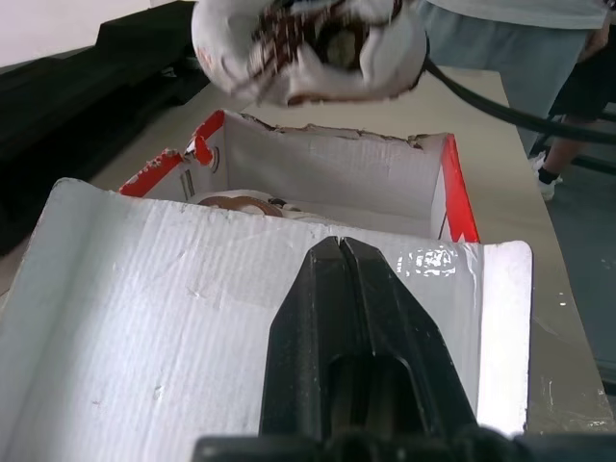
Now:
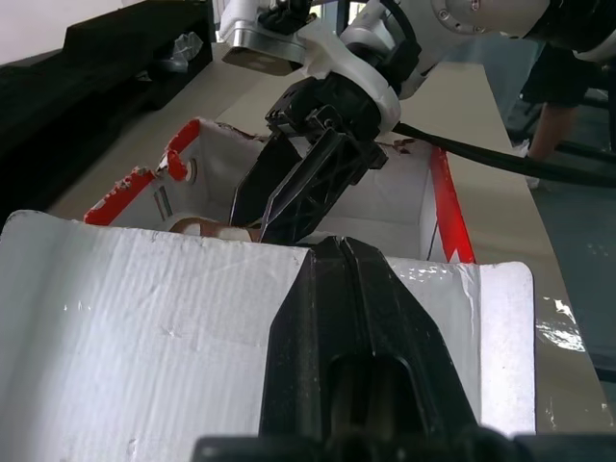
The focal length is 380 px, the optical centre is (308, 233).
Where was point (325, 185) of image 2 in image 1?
moved
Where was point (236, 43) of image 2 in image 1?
moved
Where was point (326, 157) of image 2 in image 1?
moved
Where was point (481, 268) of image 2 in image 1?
[485, 247]
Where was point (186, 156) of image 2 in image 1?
[211, 143]
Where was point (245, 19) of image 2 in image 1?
moved
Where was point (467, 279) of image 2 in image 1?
[471, 257]
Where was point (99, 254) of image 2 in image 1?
[133, 222]
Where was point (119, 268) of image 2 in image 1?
[151, 234]
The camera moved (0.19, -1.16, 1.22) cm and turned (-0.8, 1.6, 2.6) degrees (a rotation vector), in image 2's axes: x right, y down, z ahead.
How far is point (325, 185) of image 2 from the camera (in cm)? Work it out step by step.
In image 1: it moved, so can't triangulate
Depth ~ 19.2 cm
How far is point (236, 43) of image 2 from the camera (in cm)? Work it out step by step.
In image 1: it moved, so can't triangulate
Depth ~ 18.0 cm
